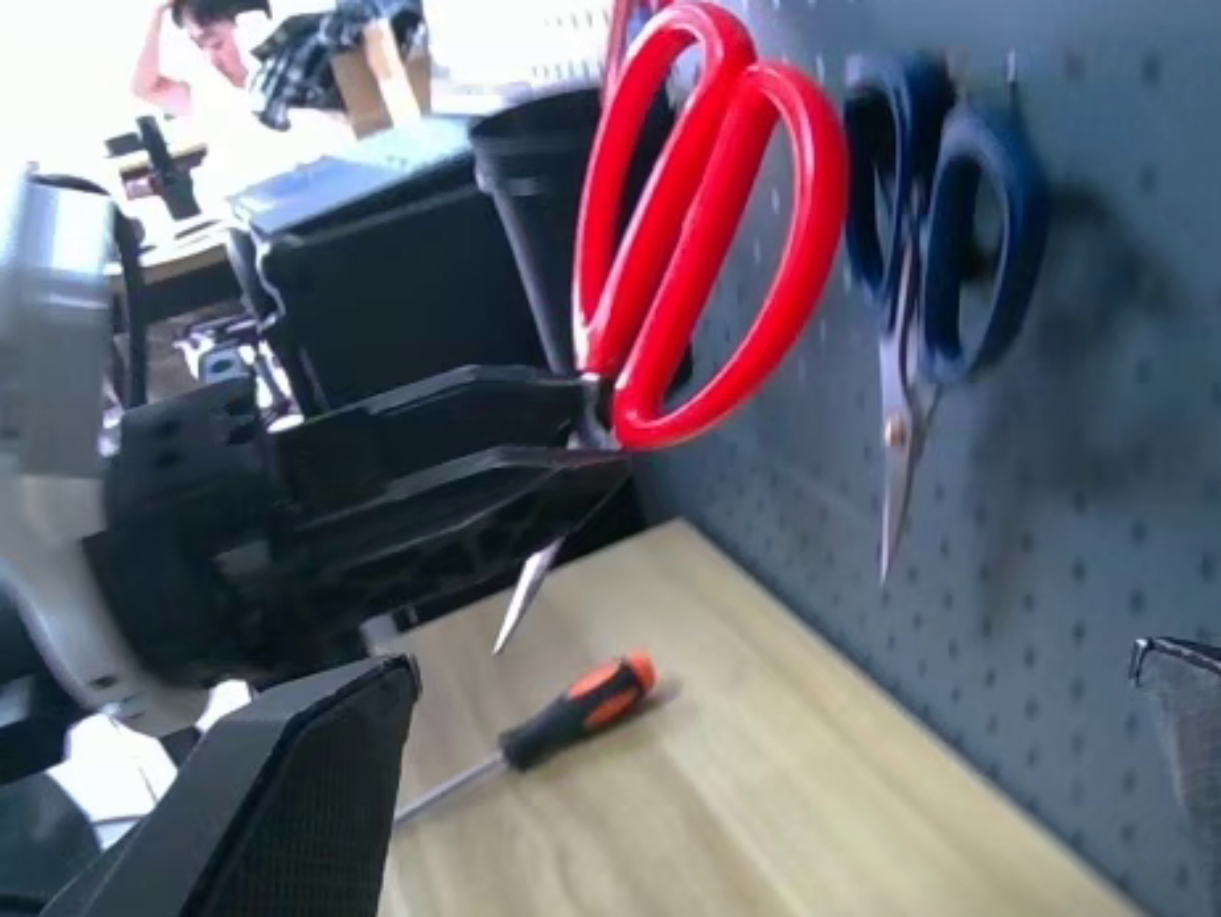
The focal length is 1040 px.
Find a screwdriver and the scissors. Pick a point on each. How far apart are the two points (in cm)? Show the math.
Screwdriver: at (609, 693), depth: about 52.2 cm
Scissors: at (638, 289), depth: about 22.8 cm
Offset across the image: about 12.0 cm
Depth offset = 52.2 - 22.8 = 29.4 cm
Total distance = sqrt(offset across the image^2 + depth offset^2) = sqrt(12.0^2 + 29.4^2) = 31.8 cm
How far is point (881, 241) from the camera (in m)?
0.30
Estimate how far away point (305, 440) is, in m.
0.23
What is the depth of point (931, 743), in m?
0.46
